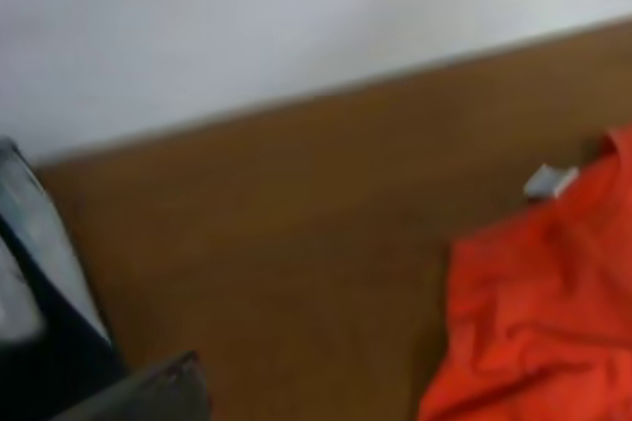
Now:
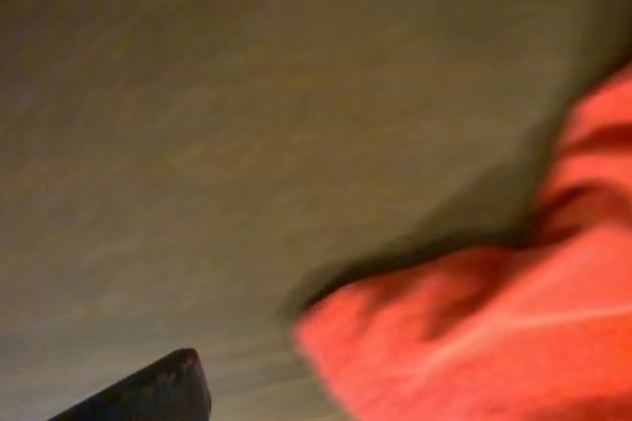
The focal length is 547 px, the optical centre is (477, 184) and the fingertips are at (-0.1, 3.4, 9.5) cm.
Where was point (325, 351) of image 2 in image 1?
out of view
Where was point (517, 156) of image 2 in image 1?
out of view
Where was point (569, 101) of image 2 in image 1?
[415, 404]
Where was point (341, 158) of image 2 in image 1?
out of view
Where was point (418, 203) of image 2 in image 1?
out of view
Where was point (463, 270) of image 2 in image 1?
out of view
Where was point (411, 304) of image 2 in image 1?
out of view
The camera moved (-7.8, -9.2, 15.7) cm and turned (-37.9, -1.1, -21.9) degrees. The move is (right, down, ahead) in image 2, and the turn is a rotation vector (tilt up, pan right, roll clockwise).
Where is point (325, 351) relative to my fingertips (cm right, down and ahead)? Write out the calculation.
Match in image 1: out of view, so can't triangulate
Depth ~ 20.1 cm
Right of the camera = (x - centre x) * depth / focal length = (325 - 477) * 20.1 / 547 = -5.6 cm
Down from the camera = (y - centre y) * depth / focal length = (351 - 184) * 20.1 / 547 = 6.1 cm
From the fingertips = (right, down, depth) - fingertips = (-5.6, 6.1, 20.1) - (-0.1, 3.4, 9.5) = (-5.5, 2.7, 10.6) cm
If I closed now, would that point be between the fingertips? no
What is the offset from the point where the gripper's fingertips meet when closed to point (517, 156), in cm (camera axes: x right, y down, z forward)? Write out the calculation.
Match in image 1: out of view, so can't triangulate
Depth ~ 21.9 cm
Right of the camera = (x - centre x) * depth / focal length = (517 - 477) * 21.9 / 547 = 1.6 cm
Down from the camera = (y - centre y) * depth / focal length = (156 - 184) * 21.9 / 547 = -1.1 cm
From the fingertips = (right, down, depth) - fingertips = (1.6, -1.1, 21.9) - (-0.1, 3.4, 9.5) = (1.7, -4.5, 12.4) cm
If I closed now, would that point be between the fingertips? no
